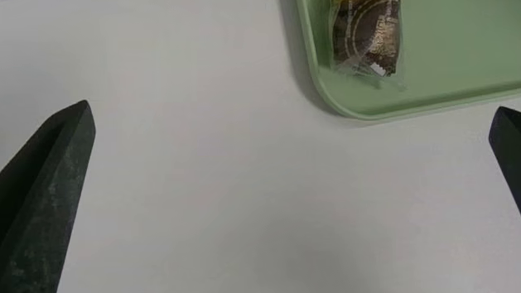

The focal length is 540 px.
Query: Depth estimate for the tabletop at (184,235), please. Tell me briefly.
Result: That's 28.2 cm.
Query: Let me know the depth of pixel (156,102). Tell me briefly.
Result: The depth is 28.1 cm.
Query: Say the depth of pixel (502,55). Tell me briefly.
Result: Somewhere near 34.8 cm.
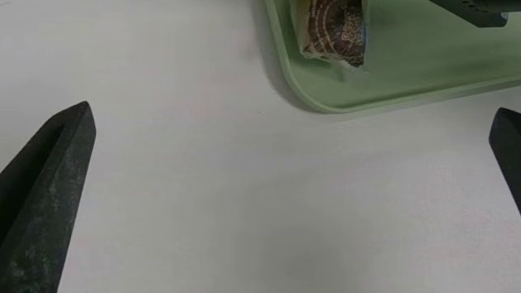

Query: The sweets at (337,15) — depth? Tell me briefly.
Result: I'd estimate 30.0 cm.
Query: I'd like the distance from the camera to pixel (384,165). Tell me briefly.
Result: 33.6 cm from the camera.
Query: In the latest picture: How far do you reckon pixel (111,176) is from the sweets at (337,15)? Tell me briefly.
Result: I'd say 15.2 cm.
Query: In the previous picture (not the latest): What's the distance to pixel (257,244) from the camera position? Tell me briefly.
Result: Looks like 29.4 cm.
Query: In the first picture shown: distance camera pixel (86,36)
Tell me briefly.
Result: The camera is 27.2 cm from pixel (86,36).
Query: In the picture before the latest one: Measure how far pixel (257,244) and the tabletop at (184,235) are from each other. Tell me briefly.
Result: 4.1 cm
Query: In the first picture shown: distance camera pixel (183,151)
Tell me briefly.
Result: The camera is 28.4 cm from pixel (183,151).
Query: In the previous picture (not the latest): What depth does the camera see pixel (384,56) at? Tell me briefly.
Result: Looks like 28.7 cm.
